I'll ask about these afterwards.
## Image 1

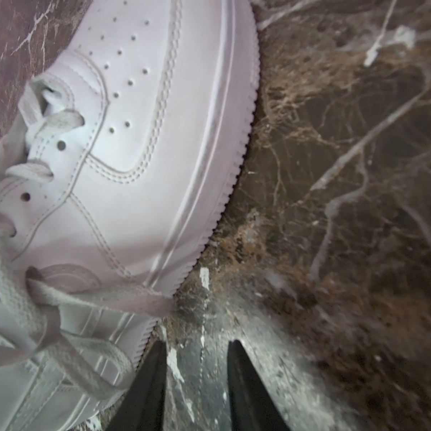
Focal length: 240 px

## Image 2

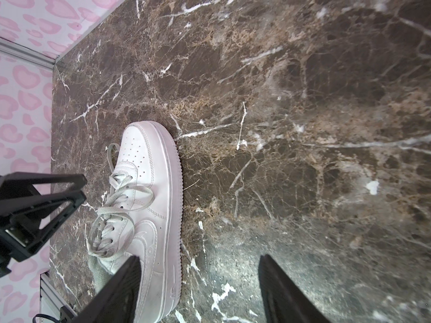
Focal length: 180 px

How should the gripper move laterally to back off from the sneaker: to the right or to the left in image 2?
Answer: Right
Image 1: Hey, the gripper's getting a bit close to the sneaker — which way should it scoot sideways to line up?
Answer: Left
